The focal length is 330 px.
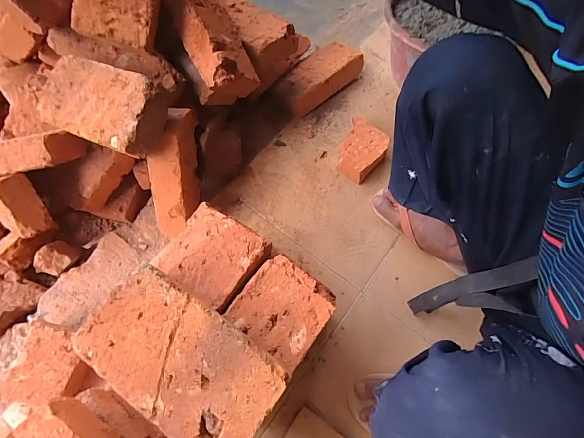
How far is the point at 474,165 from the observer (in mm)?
323

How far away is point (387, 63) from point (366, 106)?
141 millimetres

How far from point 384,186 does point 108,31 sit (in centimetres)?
52.5

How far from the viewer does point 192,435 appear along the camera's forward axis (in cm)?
29.5

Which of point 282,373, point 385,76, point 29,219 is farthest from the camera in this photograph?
point 385,76

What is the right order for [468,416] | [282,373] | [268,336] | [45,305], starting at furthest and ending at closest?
[45,305] → [268,336] → [282,373] → [468,416]

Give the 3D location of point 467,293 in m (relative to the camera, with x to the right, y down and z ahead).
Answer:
(0.228, 0.097, 0.432)

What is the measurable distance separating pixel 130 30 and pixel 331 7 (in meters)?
0.647

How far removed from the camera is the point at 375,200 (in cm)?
64.6

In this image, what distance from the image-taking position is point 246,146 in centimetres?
80.4

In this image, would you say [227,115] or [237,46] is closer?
[237,46]

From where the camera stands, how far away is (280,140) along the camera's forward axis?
69.6cm

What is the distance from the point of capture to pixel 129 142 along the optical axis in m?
0.421

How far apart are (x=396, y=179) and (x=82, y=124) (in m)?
0.429

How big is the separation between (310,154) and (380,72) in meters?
0.287

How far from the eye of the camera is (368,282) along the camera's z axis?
1.993 feet

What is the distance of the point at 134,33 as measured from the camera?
45.2 centimetres

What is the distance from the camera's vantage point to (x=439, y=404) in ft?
0.641

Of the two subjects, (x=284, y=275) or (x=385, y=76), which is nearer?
(x=284, y=275)

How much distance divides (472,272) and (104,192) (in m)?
0.593

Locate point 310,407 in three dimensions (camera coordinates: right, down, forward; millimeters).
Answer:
(29, 297, 526)

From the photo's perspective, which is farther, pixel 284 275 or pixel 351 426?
pixel 351 426

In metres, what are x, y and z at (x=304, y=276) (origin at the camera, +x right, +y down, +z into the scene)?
(0.015, 0.068, 0.398)
